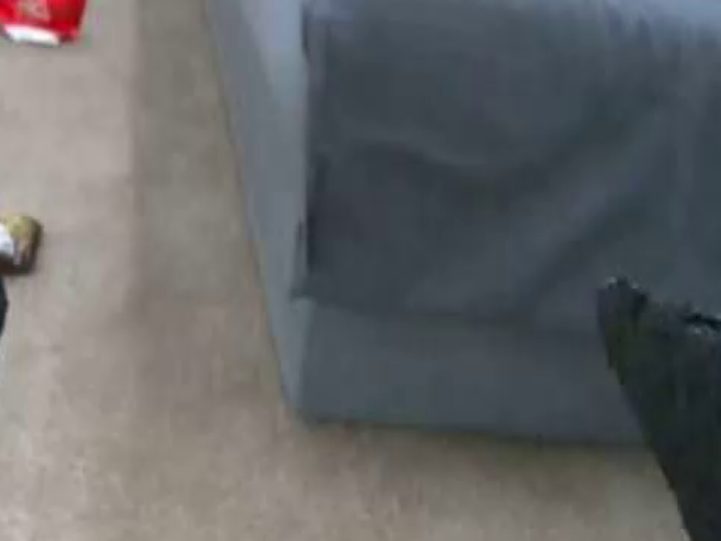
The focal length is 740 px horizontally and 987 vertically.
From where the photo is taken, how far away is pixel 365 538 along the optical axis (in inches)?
21.57

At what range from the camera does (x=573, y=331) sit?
1.875 feet

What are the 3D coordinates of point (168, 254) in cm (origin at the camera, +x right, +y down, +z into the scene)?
(-20.2, -1.3, 74.9)

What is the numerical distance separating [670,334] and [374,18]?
36.0 centimetres

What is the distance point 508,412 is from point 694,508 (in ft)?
1.79

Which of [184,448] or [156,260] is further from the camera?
[156,260]

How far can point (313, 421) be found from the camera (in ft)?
2.05

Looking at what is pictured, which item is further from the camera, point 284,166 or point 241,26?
point 241,26

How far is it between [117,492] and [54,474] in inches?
1.89

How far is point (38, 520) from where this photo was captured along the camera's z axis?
1.546 feet

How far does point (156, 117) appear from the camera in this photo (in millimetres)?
986

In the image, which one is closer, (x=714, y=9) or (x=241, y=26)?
(x=714, y=9)

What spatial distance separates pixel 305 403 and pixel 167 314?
160 mm

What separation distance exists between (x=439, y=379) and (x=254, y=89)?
0.25 metres

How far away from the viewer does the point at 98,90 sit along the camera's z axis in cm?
100.6

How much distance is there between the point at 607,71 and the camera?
0.50 meters

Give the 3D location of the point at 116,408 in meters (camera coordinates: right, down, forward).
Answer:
(-0.199, 0.084, 0.570)

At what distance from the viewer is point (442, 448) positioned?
25.42 inches

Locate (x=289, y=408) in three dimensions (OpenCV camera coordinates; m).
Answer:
(-0.063, 0.090, 0.631)

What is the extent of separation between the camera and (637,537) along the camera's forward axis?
631 millimetres

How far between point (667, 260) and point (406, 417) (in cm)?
21.7
